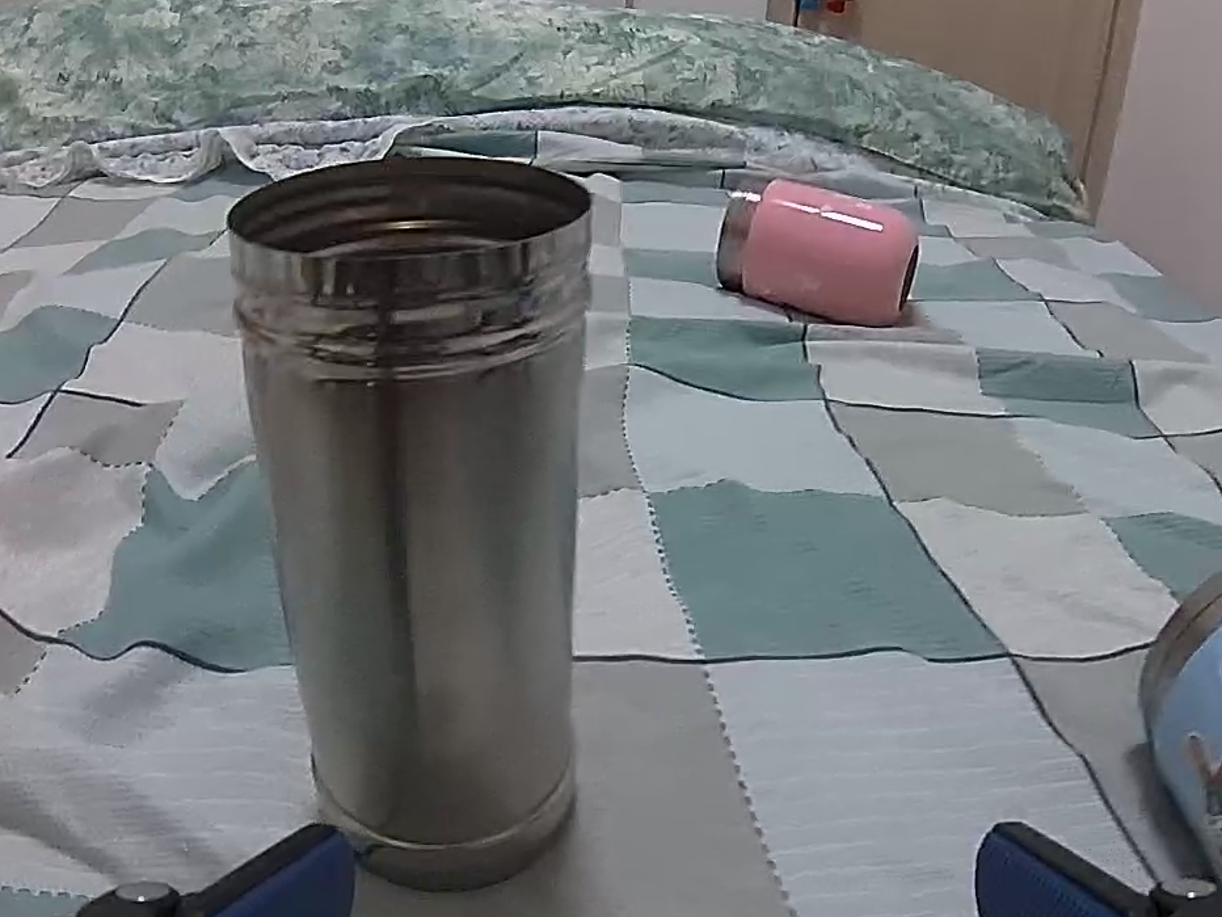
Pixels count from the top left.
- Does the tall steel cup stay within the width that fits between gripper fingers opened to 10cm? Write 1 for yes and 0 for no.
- 1
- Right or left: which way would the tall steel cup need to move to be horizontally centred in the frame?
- Right
